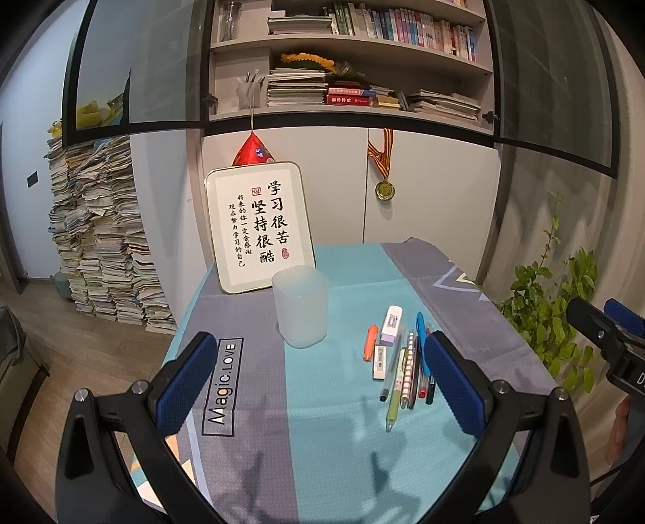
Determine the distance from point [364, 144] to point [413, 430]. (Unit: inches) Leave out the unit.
28.7

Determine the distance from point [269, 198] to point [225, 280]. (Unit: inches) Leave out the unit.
7.1

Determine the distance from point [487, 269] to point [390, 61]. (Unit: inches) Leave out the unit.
39.0

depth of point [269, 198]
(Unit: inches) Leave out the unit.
18.4

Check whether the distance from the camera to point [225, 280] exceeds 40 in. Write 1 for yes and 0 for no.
0

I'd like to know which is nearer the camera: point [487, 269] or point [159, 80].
point [159, 80]

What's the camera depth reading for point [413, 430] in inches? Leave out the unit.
8.7

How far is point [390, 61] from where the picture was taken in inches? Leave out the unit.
28.1

